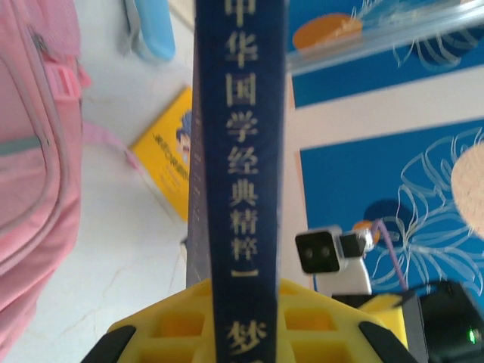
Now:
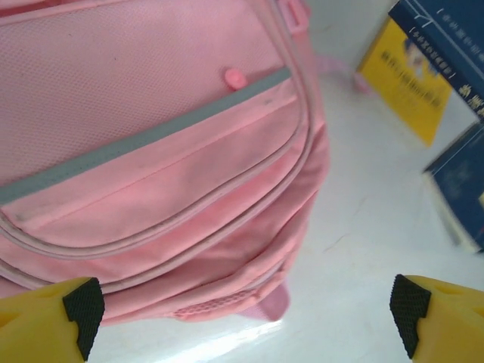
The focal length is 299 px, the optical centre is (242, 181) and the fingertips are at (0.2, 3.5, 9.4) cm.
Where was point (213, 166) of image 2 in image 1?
out of view
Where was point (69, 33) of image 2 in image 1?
out of view
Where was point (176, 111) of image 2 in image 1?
out of view
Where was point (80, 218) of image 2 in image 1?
out of view
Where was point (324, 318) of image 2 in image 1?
out of view
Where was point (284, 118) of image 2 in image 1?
[20, 190]
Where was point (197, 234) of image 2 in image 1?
out of view
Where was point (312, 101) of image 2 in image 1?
[67, 173]
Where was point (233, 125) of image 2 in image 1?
out of view
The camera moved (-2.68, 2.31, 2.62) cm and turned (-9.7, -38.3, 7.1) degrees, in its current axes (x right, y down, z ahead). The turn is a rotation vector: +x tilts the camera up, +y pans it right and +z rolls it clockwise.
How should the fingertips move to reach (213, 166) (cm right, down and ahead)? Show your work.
Same point in image 1: out of view, so can't triangulate
Depth ≈ 20.3 cm
Right of the camera = (x - centre x) * depth / focal length = (213 - 242) * 20.3 / 299 = -2.0 cm
Down from the camera = (y - centre y) * depth / focal length = (166 - 181) * 20.3 / 299 = -1.0 cm
Offset = (right, down, depth) - fingertips = (-2.0, -1.0, 20.3) - (0.2, 3.5, 9.4) = (-2.2, -4.5, 10.9) cm
If I closed now, would that point be between the fingertips? no
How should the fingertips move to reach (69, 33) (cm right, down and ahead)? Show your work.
Same point in image 1: out of view, so can't triangulate
Depth ≈ 17.7 cm
Right of the camera ≈ -10.4 cm
Down from the camera ≈ -8.9 cm
Offset = (right, down, depth) - fingertips = (-10.4, -8.9, 17.7) - (0.2, 3.5, 9.4) = (-10.6, -12.4, 8.3) cm
If I closed now, would that point be between the fingertips? no
